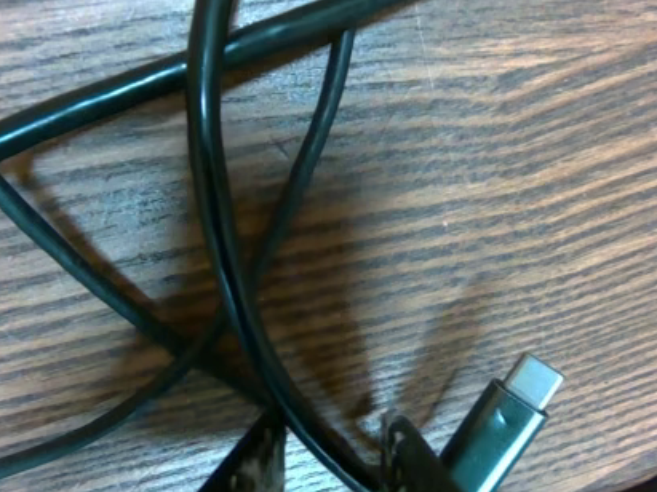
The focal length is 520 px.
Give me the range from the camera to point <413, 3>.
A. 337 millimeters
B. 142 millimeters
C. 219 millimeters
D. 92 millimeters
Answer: D
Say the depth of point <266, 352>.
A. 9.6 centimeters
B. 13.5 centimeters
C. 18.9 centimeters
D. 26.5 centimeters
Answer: A
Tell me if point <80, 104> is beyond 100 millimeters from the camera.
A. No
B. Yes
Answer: A
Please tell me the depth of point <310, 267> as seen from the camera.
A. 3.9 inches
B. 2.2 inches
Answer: A
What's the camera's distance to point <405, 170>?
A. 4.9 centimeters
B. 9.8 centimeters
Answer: B
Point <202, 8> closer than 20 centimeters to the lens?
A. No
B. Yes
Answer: B
